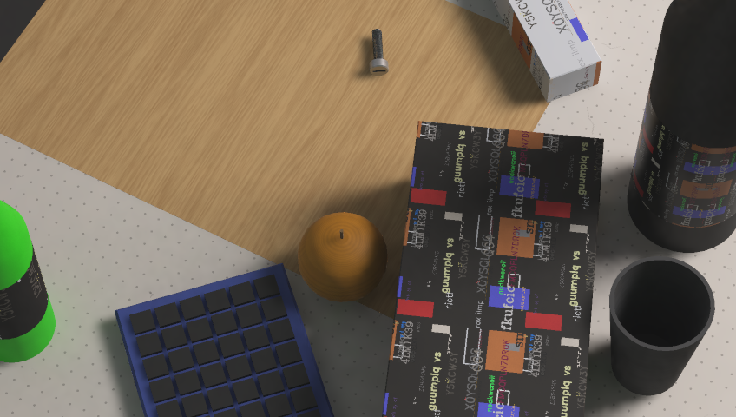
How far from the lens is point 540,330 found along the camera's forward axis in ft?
4.746

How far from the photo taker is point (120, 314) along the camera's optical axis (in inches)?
60.34

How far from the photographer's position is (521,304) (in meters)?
1.456

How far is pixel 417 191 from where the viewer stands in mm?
1501

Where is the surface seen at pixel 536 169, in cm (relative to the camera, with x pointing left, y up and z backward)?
(-12.3, 2.8, -150.9)

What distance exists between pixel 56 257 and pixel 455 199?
0.310 m

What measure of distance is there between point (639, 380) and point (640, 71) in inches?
11.17

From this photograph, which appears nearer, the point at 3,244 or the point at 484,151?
the point at 3,244

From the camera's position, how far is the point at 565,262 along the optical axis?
1472 millimetres

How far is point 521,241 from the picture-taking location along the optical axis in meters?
1.481

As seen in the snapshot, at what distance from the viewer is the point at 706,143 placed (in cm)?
143.1

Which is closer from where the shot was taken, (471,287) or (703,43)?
(703,43)

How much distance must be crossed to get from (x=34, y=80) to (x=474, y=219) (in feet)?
1.285

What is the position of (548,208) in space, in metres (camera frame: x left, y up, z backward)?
(-0.129, 0.000, -1.493)

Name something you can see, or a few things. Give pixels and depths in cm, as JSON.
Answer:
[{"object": "bolt", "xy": [378, 61], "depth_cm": 163.7}]

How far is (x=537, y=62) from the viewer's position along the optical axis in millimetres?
1620

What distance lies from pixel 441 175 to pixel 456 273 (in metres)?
0.081

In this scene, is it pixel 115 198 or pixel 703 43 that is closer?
pixel 703 43
